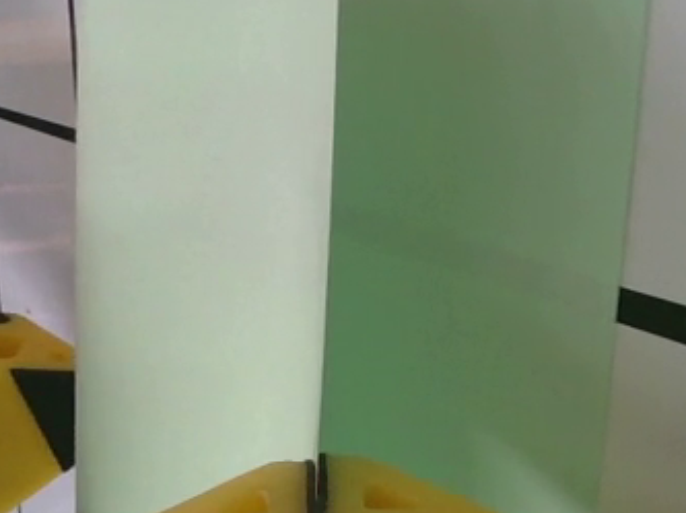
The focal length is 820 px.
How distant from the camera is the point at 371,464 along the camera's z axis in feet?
0.292

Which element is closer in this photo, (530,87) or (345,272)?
(530,87)

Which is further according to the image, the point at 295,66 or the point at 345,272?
the point at 345,272

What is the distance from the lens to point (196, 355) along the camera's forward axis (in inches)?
4.84

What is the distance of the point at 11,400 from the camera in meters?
0.174

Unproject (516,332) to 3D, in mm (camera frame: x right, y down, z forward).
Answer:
(21, 9, 101)

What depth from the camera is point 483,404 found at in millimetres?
107

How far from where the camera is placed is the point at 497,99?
3.77 inches

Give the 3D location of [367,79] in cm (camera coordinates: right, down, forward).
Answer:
(0.3, -2.5, 11.3)

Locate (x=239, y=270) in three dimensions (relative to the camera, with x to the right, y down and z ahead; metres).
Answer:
(-0.015, 0.002, 0.116)

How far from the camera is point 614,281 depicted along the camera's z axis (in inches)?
3.47

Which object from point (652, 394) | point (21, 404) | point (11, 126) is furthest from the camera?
point (11, 126)

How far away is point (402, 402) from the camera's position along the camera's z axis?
12.0 centimetres

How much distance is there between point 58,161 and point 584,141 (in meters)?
0.172

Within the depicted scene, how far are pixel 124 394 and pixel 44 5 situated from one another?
128 mm

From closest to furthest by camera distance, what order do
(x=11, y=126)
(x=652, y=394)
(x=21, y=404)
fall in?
(x=652, y=394) → (x=21, y=404) → (x=11, y=126)

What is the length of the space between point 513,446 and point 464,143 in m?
0.038

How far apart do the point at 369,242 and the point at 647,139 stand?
0.154ft

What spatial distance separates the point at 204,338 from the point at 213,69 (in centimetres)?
4.0

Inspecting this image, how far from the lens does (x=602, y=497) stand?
95mm

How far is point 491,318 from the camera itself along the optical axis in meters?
0.103

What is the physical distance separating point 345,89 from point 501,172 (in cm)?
3.1
